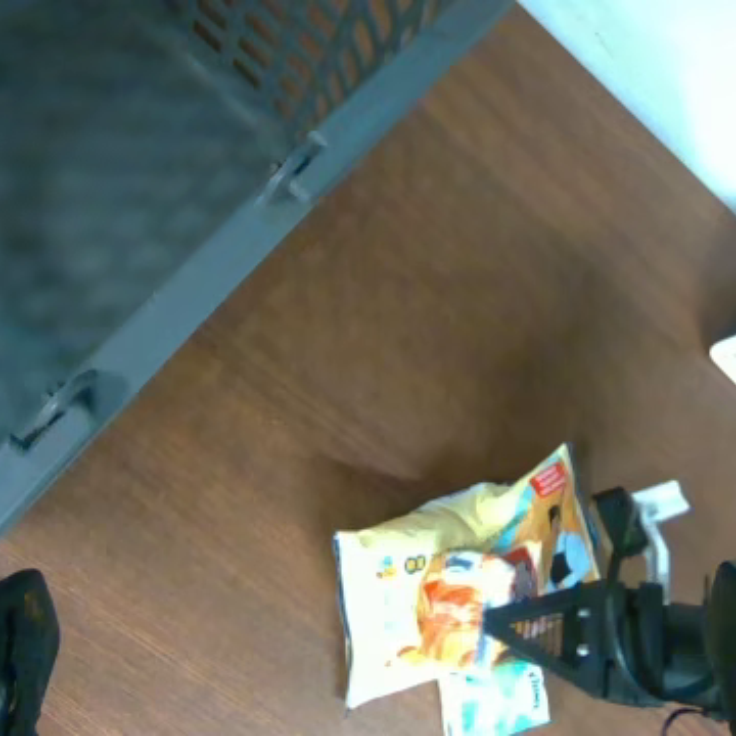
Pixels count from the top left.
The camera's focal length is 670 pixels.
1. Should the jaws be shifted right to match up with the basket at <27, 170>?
No.
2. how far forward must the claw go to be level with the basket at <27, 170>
36.9 centimeters.
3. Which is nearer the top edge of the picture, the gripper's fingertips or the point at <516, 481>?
The point at <516, 481>.
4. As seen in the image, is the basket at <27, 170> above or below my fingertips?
Above.
